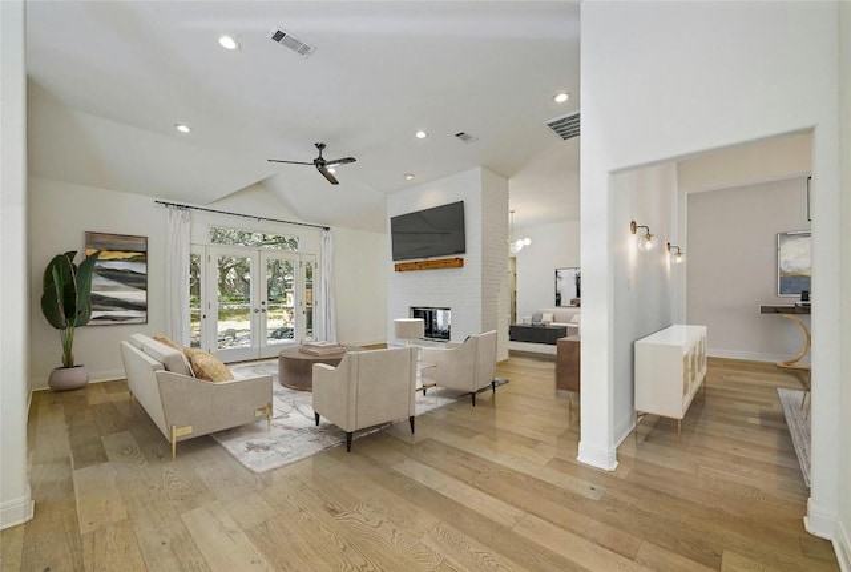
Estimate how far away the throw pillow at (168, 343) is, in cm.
369.2
